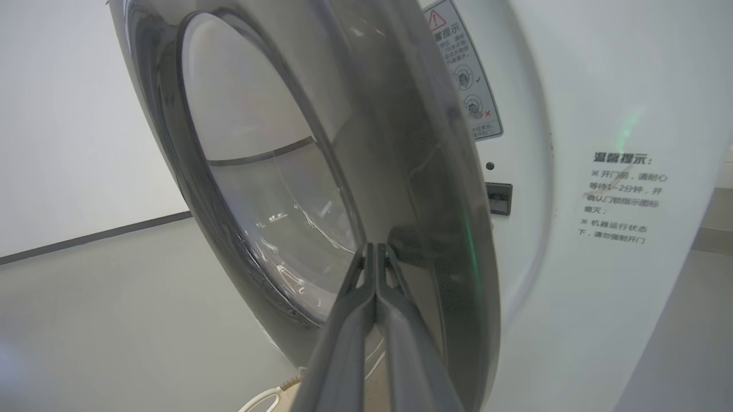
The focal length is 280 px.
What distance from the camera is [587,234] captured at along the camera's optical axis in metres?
0.140

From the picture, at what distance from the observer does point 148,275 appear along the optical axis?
1.082m

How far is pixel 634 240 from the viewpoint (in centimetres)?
12.9

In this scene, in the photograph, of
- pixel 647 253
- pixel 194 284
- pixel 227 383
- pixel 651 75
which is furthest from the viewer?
pixel 194 284

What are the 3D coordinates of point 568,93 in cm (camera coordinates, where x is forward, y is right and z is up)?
(12.0, 8.8, 4.9)

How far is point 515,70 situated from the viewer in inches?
5.05

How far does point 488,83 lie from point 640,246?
108 mm

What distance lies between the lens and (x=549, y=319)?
17.3 cm

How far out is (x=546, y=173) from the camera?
0.460 feet

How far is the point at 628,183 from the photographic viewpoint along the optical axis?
12.2 centimetres

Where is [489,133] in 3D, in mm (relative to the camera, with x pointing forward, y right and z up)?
(161, 70, 42)

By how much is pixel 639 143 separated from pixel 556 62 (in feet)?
0.159

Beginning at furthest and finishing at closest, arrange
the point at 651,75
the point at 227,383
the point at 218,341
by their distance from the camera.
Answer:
the point at 218,341 > the point at 227,383 > the point at 651,75

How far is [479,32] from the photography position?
13.4 centimetres

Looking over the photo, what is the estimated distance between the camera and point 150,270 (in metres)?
1.111

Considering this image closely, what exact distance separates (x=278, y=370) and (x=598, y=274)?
654mm

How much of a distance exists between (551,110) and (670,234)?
0.077 metres

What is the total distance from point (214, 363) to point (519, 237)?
0.757m

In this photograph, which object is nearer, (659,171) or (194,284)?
(659,171)

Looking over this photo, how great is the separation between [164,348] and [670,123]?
3.246 feet

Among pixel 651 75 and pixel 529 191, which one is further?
pixel 529 191

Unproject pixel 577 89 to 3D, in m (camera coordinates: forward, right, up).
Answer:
(0.118, 0.090, 0.050)

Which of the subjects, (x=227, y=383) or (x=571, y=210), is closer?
(x=571, y=210)
